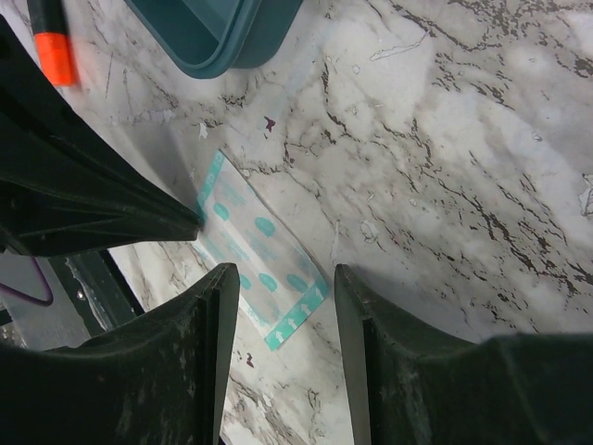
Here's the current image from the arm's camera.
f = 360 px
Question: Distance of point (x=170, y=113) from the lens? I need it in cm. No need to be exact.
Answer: ~20 cm

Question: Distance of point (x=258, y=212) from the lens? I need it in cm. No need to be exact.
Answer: ~18 cm

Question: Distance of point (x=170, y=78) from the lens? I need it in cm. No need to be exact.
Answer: ~19 cm

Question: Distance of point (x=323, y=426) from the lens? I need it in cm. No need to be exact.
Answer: ~19 cm

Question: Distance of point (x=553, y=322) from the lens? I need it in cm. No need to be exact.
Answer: ~11 cm

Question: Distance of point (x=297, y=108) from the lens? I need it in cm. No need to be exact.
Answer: ~14 cm

